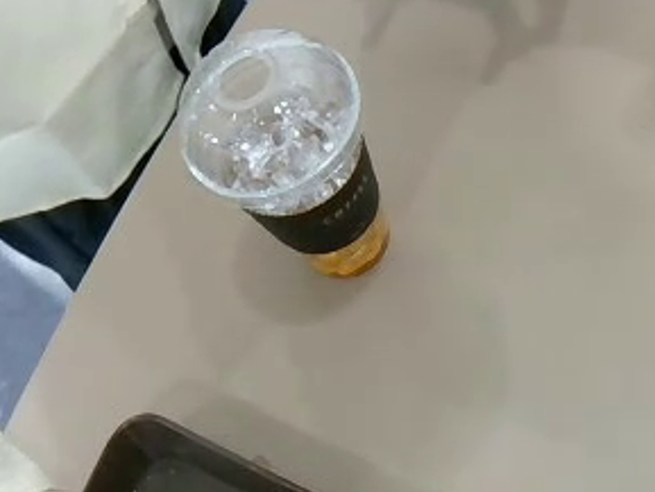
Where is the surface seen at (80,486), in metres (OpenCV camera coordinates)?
(-0.166, 0.155, 0.513)

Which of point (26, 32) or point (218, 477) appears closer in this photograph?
point (218, 477)

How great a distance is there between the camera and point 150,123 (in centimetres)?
68.4

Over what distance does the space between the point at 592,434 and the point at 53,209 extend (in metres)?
0.494

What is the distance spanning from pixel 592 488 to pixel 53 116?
453 mm

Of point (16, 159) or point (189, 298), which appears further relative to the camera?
point (16, 159)

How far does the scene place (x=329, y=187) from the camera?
1.325 ft

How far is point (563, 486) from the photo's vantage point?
0.429 m

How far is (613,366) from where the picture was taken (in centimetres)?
44.8

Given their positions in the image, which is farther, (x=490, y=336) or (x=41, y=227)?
(x=41, y=227)

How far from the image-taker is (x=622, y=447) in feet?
1.405

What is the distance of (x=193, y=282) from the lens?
0.548 m

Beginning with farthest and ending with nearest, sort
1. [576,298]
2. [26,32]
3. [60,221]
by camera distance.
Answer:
[60,221]
[26,32]
[576,298]

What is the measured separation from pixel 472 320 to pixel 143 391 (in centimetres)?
21.8

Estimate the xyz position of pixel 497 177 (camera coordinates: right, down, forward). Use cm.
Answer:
(10.7, -4.4, 51.6)

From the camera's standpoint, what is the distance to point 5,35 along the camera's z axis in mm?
544

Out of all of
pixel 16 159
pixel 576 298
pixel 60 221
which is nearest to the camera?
pixel 576 298

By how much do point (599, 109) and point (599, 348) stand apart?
0.162 metres

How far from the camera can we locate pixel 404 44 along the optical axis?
1.896 ft

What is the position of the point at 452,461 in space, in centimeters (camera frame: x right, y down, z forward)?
(7.0, 12.2, 45.3)

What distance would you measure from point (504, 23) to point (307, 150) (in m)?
0.247

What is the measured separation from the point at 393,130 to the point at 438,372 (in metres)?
0.172

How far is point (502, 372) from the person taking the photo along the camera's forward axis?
465mm
